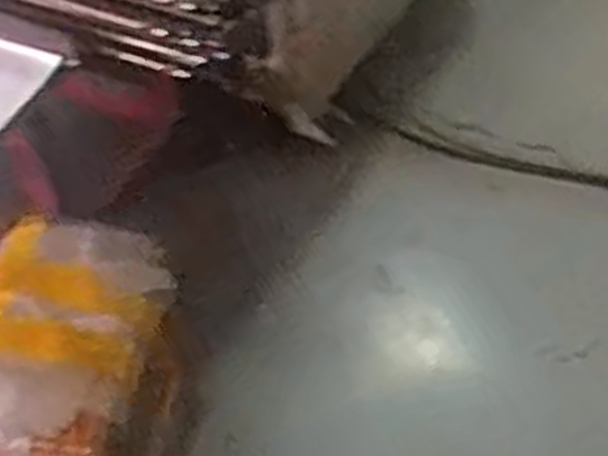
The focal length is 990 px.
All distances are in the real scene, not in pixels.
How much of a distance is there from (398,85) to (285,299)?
0.754 meters

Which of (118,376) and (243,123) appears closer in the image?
(118,376)

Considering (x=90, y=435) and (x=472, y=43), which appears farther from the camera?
(x=472, y=43)

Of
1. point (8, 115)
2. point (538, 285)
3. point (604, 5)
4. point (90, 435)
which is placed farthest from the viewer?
point (604, 5)

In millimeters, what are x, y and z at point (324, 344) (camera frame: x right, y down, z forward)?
(41, 229, 1934)

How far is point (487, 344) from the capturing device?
1.890 m

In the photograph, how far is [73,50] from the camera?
3.703 feet

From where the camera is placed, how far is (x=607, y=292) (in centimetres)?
189.4

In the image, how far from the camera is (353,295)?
6.468 feet

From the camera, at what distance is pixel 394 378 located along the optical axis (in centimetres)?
186.8

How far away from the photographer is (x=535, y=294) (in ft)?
6.296

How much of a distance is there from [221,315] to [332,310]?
221 mm

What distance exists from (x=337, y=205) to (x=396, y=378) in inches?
15.36

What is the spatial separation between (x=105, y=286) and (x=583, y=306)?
0.974 meters

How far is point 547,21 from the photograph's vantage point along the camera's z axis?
7.024 feet

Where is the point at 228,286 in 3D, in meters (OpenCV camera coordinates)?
(-0.152, 0.118, 1.971)

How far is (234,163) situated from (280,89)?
0.214 metres

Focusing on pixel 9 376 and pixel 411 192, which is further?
pixel 411 192

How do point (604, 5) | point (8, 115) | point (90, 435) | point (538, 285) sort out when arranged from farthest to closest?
point (604, 5), point (538, 285), point (90, 435), point (8, 115)

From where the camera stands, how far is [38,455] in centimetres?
121.5

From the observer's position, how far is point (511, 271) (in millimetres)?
1966

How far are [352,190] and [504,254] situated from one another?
1.097ft

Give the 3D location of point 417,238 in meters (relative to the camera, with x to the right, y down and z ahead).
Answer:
(0.230, 0.022, 2.006)
